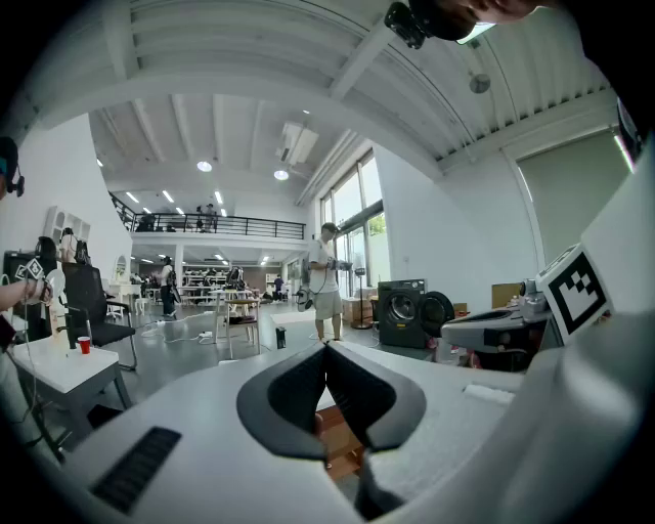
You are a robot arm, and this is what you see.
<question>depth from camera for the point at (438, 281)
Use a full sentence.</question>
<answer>Seen from the camera, the point at (438, 281) lies at a depth of 2.00 meters.</answer>
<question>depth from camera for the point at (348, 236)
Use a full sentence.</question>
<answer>Seen from the camera, the point at (348, 236) lies at a depth of 4.45 meters.</answer>
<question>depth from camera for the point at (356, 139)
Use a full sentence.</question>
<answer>Seen from the camera, the point at (356, 139) lies at a depth of 3.46 meters.</answer>
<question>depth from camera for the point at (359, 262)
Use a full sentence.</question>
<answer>Seen from the camera, the point at (359, 262) lies at a depth of 4.02 meters.</answer>
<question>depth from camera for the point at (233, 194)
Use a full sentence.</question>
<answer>Seen from the camera, the point at (233, 194) lies at a depth of 5.53 meters.</answer>
